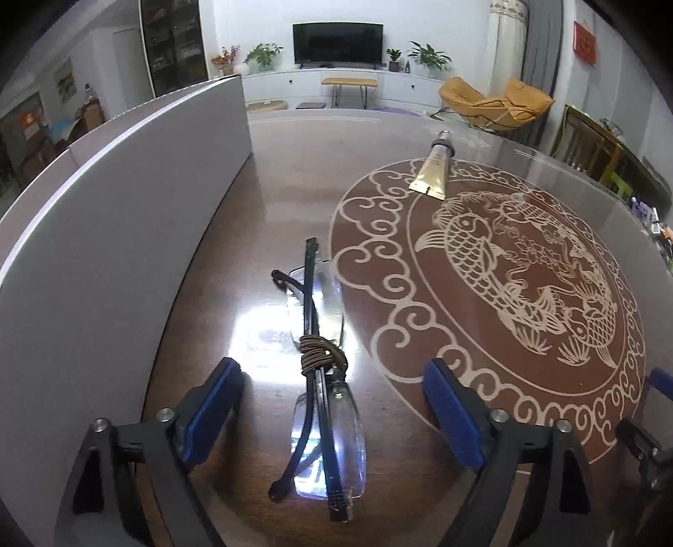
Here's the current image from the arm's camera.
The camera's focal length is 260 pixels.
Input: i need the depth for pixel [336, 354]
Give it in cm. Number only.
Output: 10.7
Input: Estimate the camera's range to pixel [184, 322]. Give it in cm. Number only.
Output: 13.6
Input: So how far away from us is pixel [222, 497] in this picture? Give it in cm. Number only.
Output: 8.3
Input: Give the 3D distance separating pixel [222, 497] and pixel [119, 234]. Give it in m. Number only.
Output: 0.130
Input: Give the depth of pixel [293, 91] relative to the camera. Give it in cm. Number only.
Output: 204.7
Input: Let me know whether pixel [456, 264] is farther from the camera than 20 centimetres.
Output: nope
